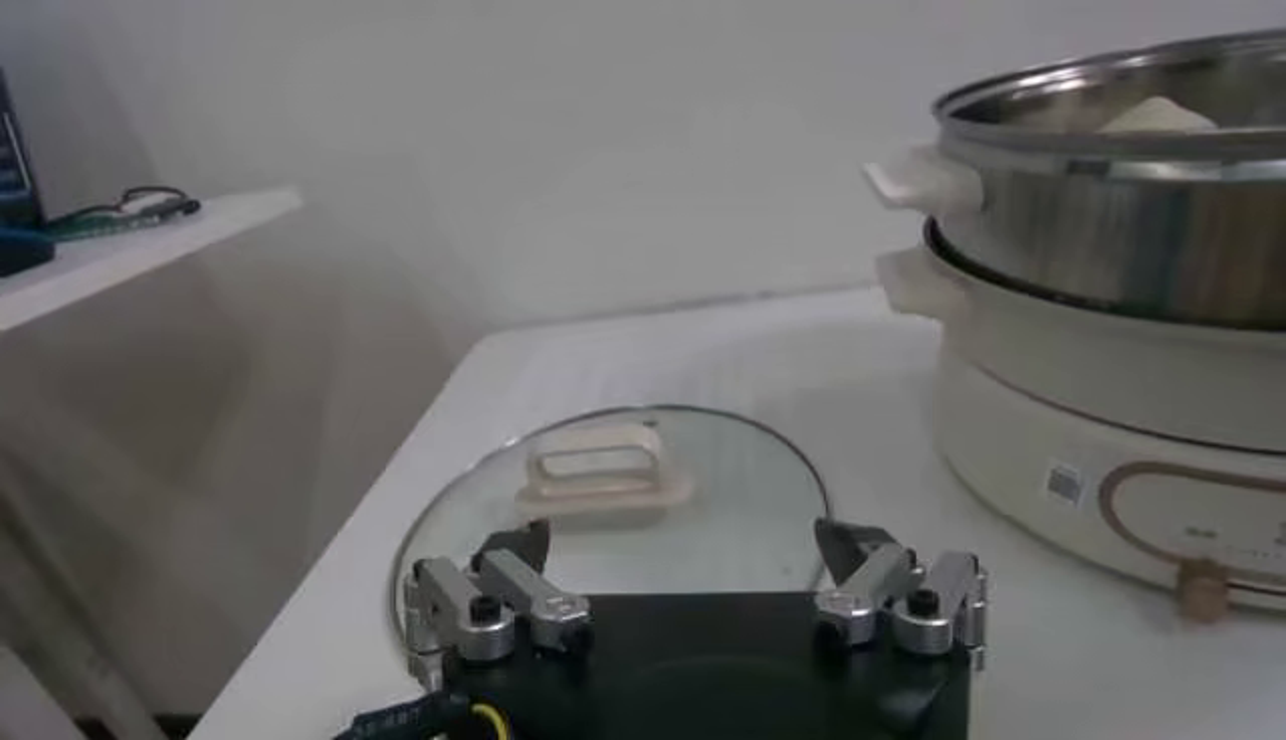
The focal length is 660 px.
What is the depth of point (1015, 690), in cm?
29.2
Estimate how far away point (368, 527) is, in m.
0.48
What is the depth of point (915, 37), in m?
0.60
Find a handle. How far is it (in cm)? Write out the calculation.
Pixel: (921, 181)
Edges: (873, 188), (976, 175)
Size in the image = sqrt((976 - 873)**2 + (188 - 175)**2) = 104 px
True size ~ 4.9 cm
Distance from the camera = focal length * true size / size in the image = 660 * 4.9 / 104 = 31.1 cm
